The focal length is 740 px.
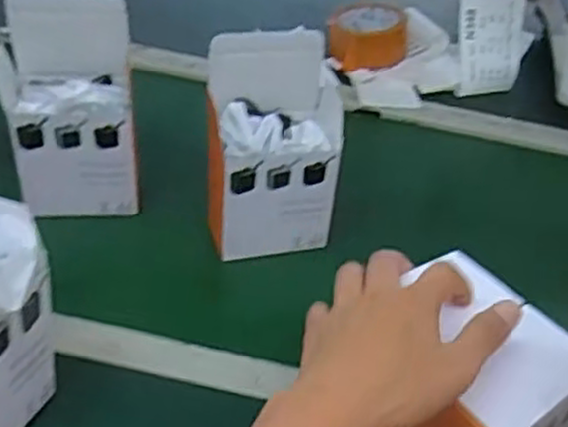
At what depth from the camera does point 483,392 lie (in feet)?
1.422

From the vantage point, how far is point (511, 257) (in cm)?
90.4

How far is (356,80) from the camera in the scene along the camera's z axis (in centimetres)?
89.9

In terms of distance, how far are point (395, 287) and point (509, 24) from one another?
570 mm

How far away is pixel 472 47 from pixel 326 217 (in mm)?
356

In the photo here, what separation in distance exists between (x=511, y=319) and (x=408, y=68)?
0.560 metres

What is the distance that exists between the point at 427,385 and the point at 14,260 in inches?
9.23

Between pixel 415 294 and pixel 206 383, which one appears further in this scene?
pixel 206 383

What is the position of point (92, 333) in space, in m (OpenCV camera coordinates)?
(-0.138, 0.086, 0.547)

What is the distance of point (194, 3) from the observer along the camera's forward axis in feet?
4.161

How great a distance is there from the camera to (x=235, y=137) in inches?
23.42

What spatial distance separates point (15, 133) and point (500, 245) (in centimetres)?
57.1

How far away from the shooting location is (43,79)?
66.1cm

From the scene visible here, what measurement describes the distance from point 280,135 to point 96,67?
177 millimetres

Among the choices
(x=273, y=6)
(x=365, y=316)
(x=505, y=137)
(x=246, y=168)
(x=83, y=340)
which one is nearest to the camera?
(x=365, y=316)

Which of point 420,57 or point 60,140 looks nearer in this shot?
point 60,140

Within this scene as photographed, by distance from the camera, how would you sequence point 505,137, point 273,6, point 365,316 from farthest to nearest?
1. point 273,6
2. point 505,137
3. point 365,316

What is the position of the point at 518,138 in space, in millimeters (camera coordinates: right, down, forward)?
(275, -88, 852)

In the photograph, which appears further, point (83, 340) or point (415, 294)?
point (83, 340)

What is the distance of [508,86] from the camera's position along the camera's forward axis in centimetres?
90.5

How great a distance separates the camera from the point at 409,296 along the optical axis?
0.400m

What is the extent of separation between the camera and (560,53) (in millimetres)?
865

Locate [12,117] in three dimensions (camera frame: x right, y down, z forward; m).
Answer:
(-0.222, -0.078, 0.627)
